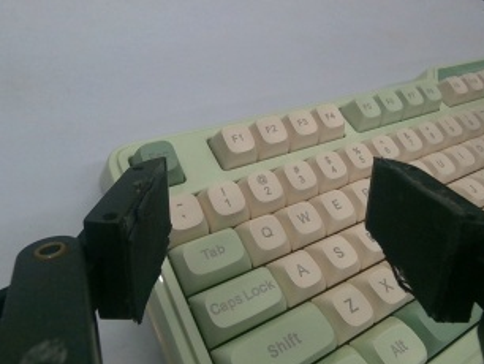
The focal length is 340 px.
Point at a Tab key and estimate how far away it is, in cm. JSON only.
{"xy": [212, 254], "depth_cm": 12.5}
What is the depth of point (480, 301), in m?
0.069
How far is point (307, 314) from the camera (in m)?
0.119
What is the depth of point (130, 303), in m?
0.070
